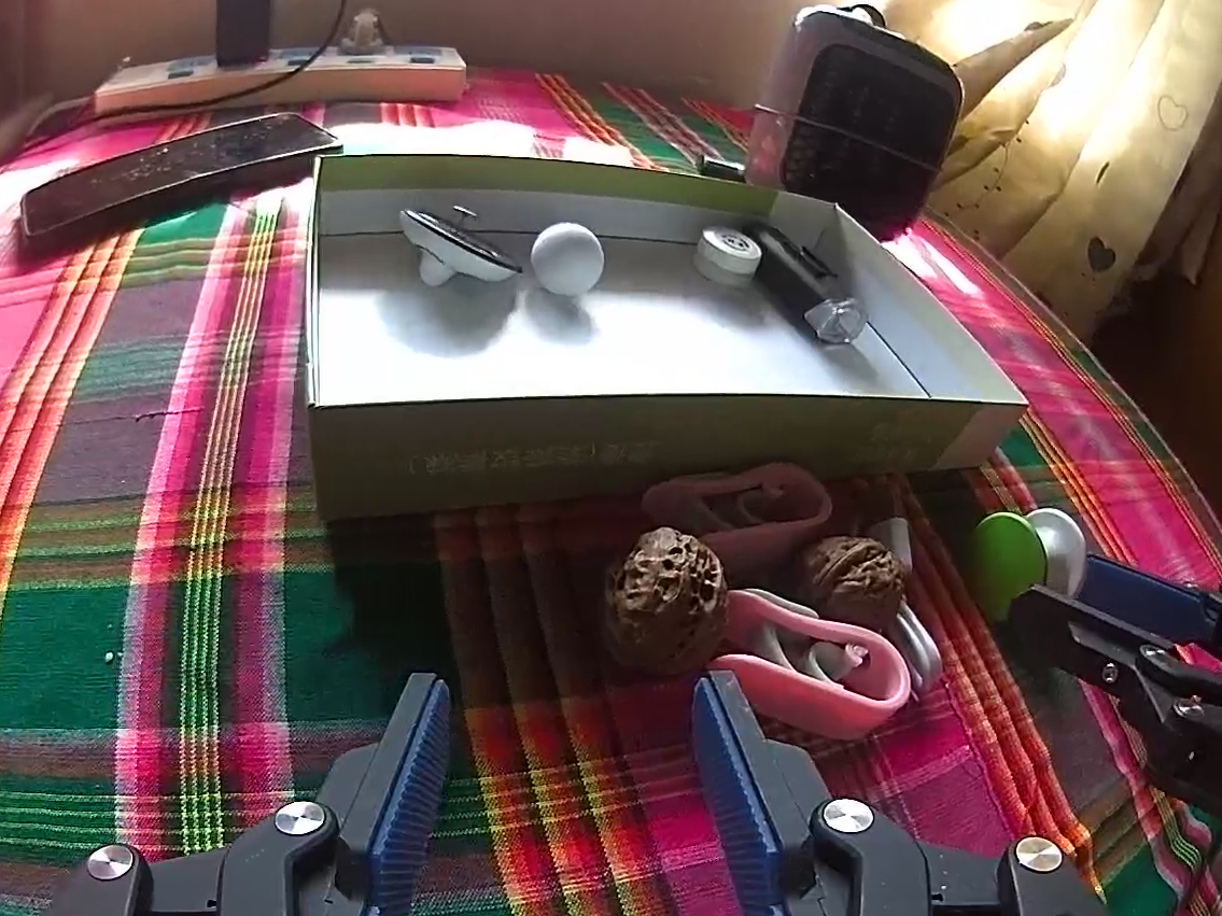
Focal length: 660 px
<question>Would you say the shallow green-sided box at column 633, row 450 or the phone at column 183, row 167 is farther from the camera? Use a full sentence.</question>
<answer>Seen from the camera, of the shallow green-sided box at column 633, row 450 and the phone at column 183, row 167 the further one is the phone.</answer>
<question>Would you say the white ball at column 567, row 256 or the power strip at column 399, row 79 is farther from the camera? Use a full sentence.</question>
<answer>Seen from the camera, of the white ball at column 567, row 256 and the power strip at column 399, row 79 the further one is the power strip.</answer>
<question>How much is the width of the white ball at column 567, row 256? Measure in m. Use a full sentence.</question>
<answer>The breadth of the white ball at column 567, row 256 is about 0.026 meters.</answer>
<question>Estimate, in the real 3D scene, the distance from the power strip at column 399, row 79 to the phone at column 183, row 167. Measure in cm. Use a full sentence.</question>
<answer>The distance separating the power strip at column 399, row 79 and the phone at column 183, row 167 is roughly 18.1 centimeters.</answer>
